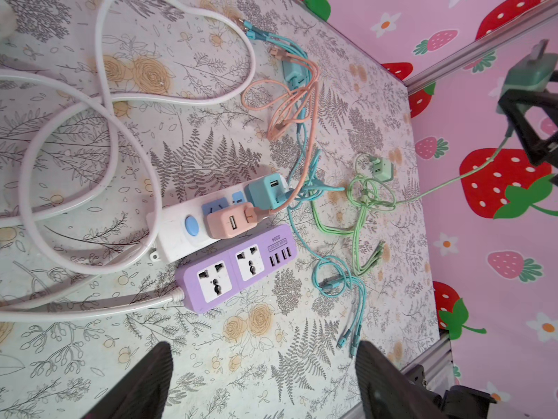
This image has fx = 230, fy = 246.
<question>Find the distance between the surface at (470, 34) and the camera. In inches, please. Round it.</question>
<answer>The camera is 26 in from the surface at (470, 34).</answer>
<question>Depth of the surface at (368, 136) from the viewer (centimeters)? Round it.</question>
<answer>Looks like 58 cm.</answer>
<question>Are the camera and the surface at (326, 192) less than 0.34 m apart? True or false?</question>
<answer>false</answer>
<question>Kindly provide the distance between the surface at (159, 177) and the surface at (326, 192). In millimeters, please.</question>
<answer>Around 293 mm.</answer>
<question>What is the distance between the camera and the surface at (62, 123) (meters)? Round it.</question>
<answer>0.21 m or so.</answer>
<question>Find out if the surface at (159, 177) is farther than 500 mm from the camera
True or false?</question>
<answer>false</answer>
